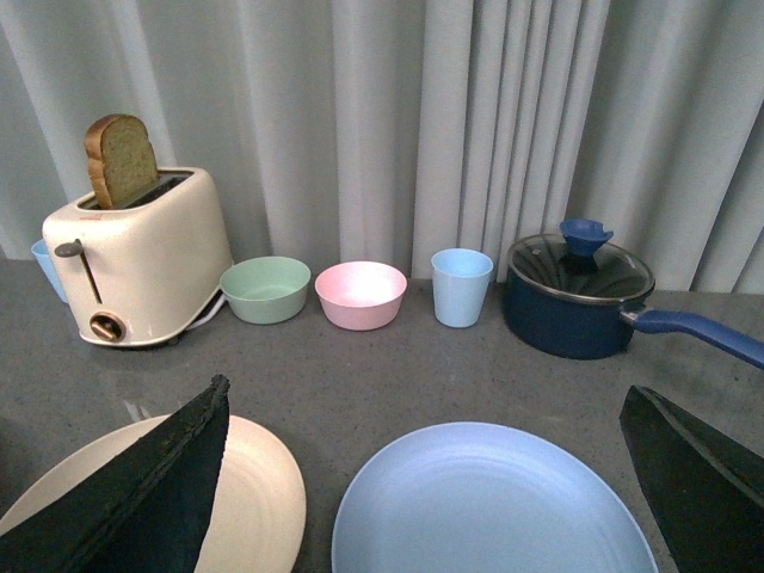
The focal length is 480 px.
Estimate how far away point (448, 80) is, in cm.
54.7
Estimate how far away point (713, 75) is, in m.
0.555
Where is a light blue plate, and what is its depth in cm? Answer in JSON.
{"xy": [496, 503], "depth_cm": 38.1}
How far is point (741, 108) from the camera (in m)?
0.547
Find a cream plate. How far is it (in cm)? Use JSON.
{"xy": [257, 484], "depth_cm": 38.7}
